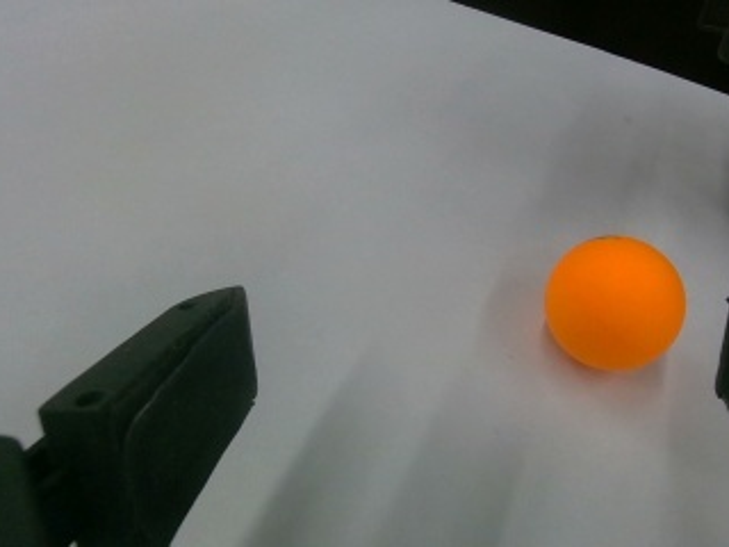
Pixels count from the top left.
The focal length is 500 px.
Prompt: I'd like the distance from the camera to the orange ball. (Unit: m)
Response: 0.134 m

Prompt: Can you tell whether the orange ball is broader than 0.08 m? Reply YES or NO.
Response: NO

